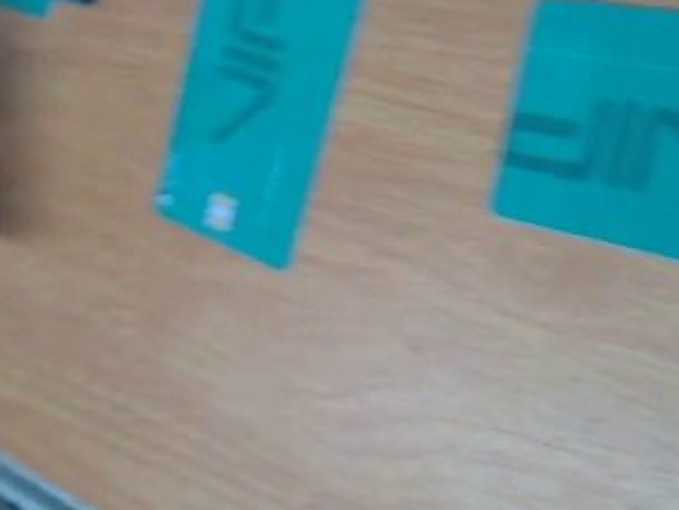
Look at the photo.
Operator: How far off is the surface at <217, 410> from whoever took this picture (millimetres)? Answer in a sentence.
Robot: Along the camera's viewing axis, the surface at <217, 410> is 289 mm out.
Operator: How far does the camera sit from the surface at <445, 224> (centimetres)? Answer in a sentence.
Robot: From the viewpoint of this photo, the surface at <445, 224> is 24.4 cm away.
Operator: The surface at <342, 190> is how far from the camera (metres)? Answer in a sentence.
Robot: In this image, the depth of the surface at <342, 190> is roughly 0.257 m.
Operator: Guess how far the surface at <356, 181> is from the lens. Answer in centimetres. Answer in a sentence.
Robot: Looking through the camera, the surface at <356, 181> is about 25.5 cm away.
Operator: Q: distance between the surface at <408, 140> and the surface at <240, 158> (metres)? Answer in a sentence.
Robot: The segment joining the surface at <408, 140> and the surface at <240, 158> has a length of 0.055 m.
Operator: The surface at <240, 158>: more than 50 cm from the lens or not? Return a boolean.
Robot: false
